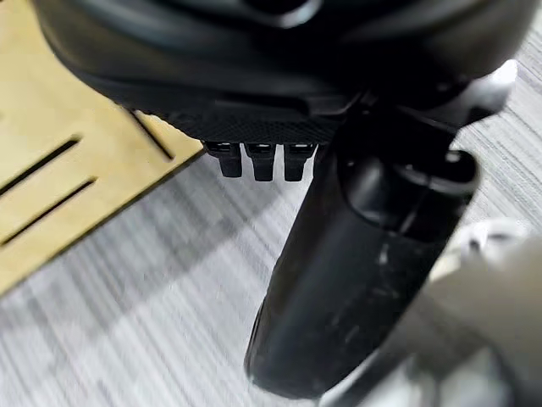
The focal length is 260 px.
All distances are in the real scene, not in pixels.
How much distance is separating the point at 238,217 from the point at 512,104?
2.664 feet

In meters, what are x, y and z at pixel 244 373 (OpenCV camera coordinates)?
(-0.081, 0.344, 0.559)

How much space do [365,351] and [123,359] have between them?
67.7 centimetres

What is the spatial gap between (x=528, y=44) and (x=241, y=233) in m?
1.017

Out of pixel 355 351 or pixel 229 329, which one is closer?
pixel 355 351

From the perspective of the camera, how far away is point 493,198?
644 mm

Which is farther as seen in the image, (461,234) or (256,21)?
(461,234)

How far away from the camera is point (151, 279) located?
2.000ft

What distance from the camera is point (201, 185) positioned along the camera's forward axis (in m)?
0.664

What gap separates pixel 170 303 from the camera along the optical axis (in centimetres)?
59.6

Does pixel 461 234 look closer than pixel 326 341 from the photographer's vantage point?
No

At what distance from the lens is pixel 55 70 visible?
29.7cm

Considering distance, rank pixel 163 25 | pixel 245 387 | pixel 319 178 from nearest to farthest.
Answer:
pixel 163 25 < pixel 319 178 < pixel 245 387

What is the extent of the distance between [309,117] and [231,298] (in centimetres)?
59.2

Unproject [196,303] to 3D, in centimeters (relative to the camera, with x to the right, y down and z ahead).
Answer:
(-19.8, 20.5, 59.5)

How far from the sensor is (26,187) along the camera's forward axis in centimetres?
39.1

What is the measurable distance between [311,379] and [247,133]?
81 millimetres

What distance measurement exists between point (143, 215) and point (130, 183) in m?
0.134

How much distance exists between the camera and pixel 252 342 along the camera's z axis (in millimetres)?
105

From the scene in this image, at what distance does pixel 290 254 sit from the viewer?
0.073 meters

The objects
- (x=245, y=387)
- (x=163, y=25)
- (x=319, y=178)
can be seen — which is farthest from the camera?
(x=245, y=387)

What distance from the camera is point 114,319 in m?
0.589

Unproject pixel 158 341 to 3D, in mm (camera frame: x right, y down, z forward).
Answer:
(-273, 282, 576)
